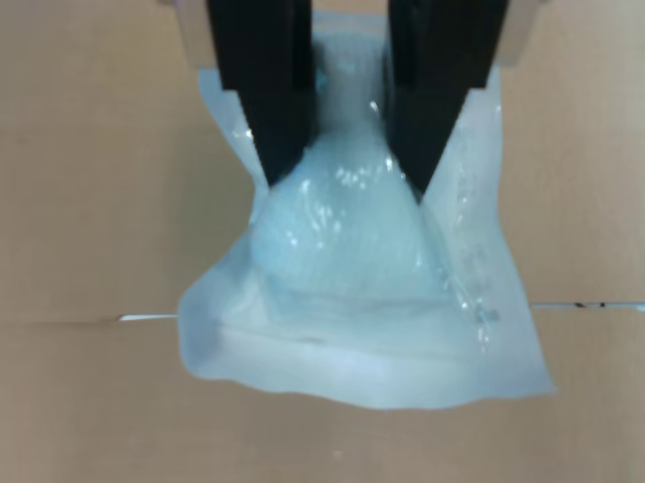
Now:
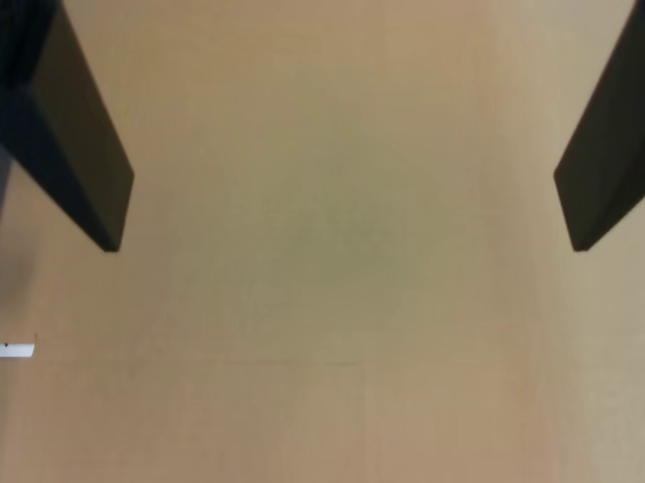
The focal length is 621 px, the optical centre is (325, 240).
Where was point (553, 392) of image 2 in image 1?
[607, 162]
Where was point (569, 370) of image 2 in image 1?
[627, 136]
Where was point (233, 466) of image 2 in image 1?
[178, 255]
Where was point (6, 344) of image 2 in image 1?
out of view
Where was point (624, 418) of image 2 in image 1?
out of view
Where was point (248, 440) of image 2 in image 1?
[198, 223]
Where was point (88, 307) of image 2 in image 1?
out of view
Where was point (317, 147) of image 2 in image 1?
out of view
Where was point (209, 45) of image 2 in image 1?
out of view
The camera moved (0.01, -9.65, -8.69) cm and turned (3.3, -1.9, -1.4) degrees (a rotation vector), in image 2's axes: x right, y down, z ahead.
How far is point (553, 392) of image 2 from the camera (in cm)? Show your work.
In image 1: (607, 162)
Lens distortion: small
Without the rotation = (607, 162) rotated by (-3.3, 1.9, 1.4) degrees = (632, 204)
Shift in y = 204 - 392 = -188 px
Pixels from centre = 204 - 240 = -36 px
Depth = (focal length · move down - pixels from centre · move ahead) / shift = (621 · (-9.65) - (-36) · (-8.69)) / (-188) = (-5992.65 - 312.84) / (-188) = -6305.49 / (-188) = 33.5 cm
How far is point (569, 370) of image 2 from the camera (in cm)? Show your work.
In image 1: (627, 136)
Lens distortion: small
Without the rotation = (627, 136) rotated by (-3.3, 1.9, 1.4) degrees = (652, 179)
Shift in y = 179 - 370 = -191 px
Pixels from centre = 179 - 240 = -61 px
Depth = (focal length · move down - pixels from centre · move ahead) / shift = (621 · (-9.65) - (-61) · (-8.69)) / (-191) = (-5992.65 - 530.09) / (-191) = -6522.74 / (-191) = 34.2 cm
